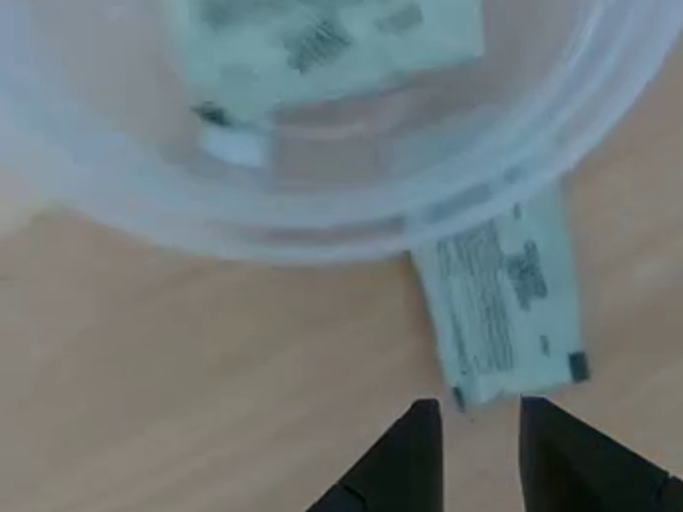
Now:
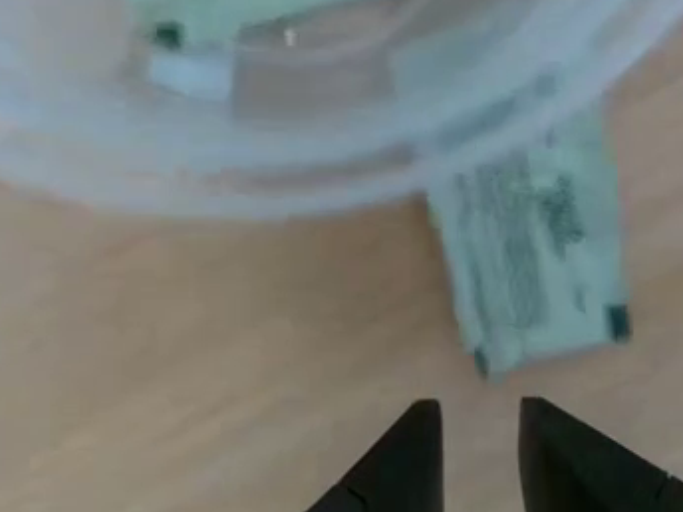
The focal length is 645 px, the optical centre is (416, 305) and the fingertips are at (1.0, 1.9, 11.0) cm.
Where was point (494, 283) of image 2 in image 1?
[471, 330]
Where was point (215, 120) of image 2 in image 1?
[250, 186]
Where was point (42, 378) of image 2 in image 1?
[79, 404]
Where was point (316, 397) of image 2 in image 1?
[307, 429]
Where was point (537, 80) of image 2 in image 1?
[506, 170]
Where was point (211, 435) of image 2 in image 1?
[215, 461]
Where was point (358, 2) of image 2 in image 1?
[369, 97]
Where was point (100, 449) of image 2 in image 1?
[120, 469]
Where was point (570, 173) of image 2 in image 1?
[534, 240]
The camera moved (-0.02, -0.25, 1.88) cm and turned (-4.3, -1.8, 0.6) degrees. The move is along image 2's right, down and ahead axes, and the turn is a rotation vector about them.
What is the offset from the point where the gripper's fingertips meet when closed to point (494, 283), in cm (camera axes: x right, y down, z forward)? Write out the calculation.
Same point in image 1: (471, 330)
Lens distortion: small
Corrected for the turn = (471, 330) rotated by (4.3, 1.8, -0.6) degrees = (491, 281)
Shift in x = 491 - 494 = -3 px, too small to triangulate
Depth by eye ≈ 11.8 cm
Right of the camera = (x - centre x) · depth / focal length = (494 - 416) · 11.8 / 645 = 1.4 cm
Down from the camera = (y - centre y) · depth / focal length = (283 - 305) · 11.8 / 645 = -0.4 cm
Offset = (right, down, depth) - fingertips = (1.4, -0.4, 11.8) - (1.0, 1.9, 11.0) = (0.4, -2.3, 0.8) cm
If I closed now, would that point be between the fingertips? no
